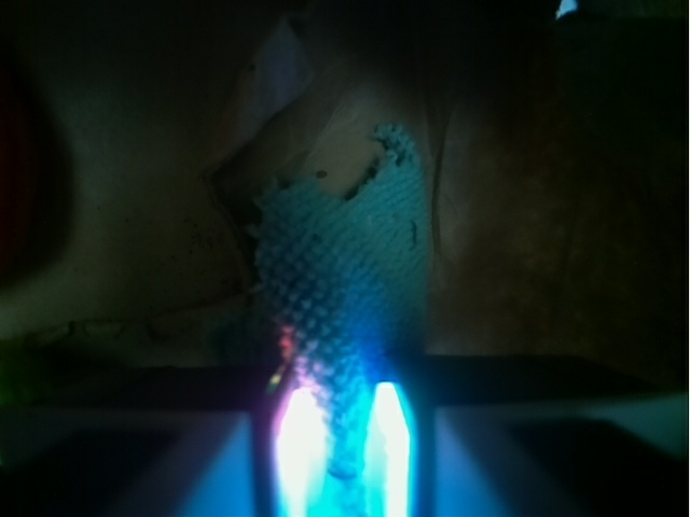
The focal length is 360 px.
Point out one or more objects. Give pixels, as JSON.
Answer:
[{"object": "blue cloth", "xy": [339, 275]}]

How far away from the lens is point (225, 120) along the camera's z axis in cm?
6.7

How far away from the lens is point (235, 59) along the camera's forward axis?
65 millimetres
